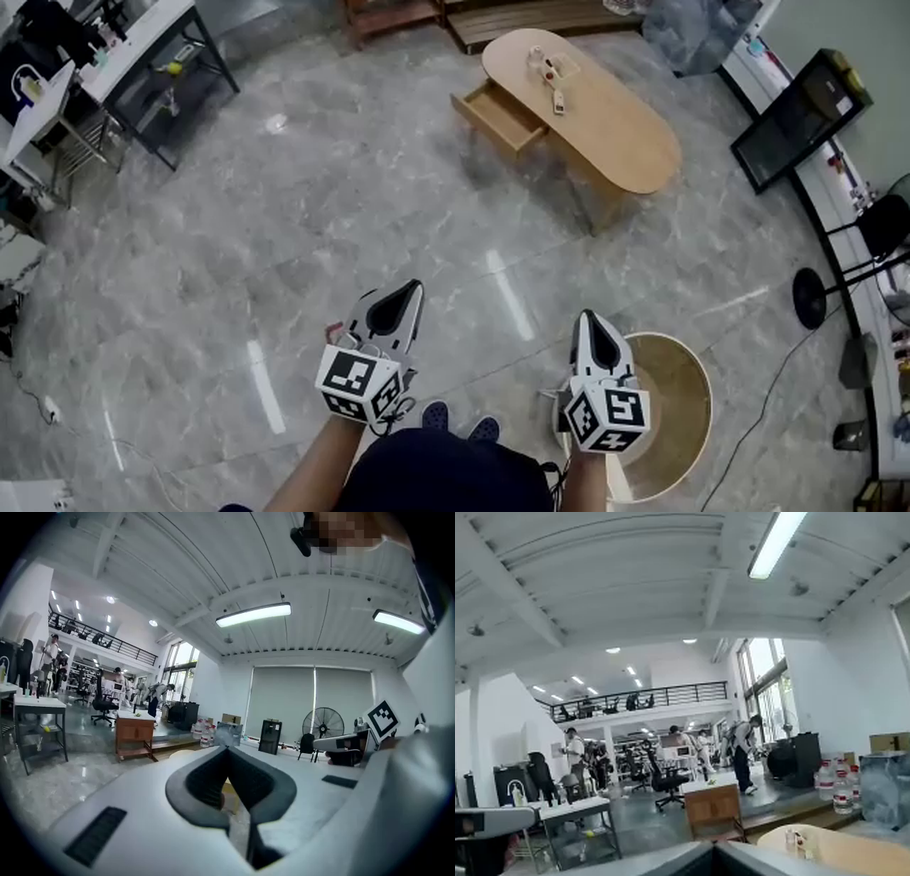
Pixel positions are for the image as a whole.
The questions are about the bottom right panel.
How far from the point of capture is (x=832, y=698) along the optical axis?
9.175 feet

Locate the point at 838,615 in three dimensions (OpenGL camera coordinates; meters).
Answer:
(2.257, 1.320, -2.500)

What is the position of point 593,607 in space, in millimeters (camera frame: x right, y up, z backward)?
(-1033, 1031, -2310)

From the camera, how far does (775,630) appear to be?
2.772 meters

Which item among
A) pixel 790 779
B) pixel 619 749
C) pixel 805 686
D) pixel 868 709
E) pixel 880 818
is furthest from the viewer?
pixel 619 749

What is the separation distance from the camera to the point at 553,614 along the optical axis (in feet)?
7.330

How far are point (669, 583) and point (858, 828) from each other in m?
3.452

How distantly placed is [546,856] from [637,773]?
10.291ft

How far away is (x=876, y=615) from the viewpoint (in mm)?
1914

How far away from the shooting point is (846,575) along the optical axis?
6.172 feet

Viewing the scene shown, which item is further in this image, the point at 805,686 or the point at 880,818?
the point at 805,686

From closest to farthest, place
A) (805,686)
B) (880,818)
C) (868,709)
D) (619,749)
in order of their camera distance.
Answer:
(880,818) → (868,709) → (805,686) → (619,749)

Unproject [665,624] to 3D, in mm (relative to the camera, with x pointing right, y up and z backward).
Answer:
(-234, 914, -2689)

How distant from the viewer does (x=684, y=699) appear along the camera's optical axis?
20.346 feet

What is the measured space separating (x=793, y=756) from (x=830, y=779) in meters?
0.750

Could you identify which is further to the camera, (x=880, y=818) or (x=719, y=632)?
(x=719, y=632)

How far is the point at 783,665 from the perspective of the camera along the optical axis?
15.733 feet

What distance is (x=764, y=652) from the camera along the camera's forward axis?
5.825m

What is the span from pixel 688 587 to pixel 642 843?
3112 mm

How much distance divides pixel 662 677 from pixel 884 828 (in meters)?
6.180

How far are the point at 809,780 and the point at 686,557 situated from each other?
3376 millimetres

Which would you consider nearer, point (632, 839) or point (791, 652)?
point (632, 839)

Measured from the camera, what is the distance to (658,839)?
207.6 centimetres
